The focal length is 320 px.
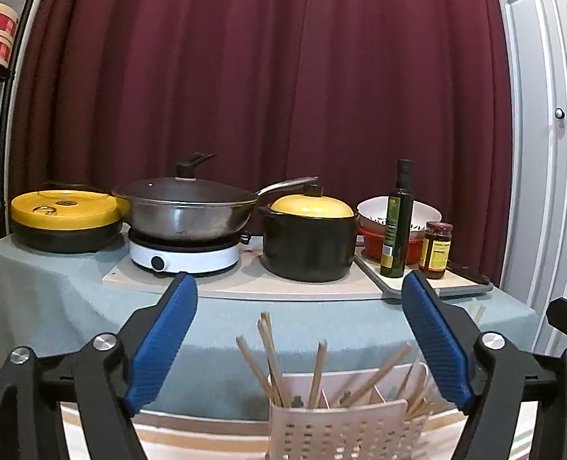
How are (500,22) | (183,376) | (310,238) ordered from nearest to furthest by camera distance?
(183,376) < (310,238) < (500,22)

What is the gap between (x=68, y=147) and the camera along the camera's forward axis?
883 mm

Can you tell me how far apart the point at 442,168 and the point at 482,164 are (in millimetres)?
156

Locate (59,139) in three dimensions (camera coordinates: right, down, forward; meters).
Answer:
(-0.756, -0.274, 0.864)

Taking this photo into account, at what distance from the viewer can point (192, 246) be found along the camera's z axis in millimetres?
613

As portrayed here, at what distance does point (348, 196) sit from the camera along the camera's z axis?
3.456ft

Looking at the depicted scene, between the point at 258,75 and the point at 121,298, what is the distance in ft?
2.591

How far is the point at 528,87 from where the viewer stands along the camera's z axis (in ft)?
2.802

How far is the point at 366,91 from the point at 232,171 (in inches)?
20.17

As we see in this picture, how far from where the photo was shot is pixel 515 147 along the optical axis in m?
0.967

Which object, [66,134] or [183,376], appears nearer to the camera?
[183,376]

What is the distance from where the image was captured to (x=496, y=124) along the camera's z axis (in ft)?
2.806

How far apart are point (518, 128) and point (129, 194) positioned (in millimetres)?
1271

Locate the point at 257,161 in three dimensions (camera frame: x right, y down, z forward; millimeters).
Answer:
(-87, -225, 1052)

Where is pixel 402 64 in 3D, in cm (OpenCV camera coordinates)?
(40.2, -55.5, 94.5)

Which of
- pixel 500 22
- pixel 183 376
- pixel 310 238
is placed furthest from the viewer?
pixel 500 22

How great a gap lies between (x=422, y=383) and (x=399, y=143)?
0.868 metres

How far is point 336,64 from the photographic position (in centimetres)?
92.7

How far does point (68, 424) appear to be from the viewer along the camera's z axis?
324 millimetres

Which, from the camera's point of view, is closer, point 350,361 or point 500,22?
point 350,361

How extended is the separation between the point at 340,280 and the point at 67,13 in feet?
3.987

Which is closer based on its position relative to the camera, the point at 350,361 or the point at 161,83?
the point at 350,361

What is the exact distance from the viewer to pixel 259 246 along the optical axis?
2.982 ft
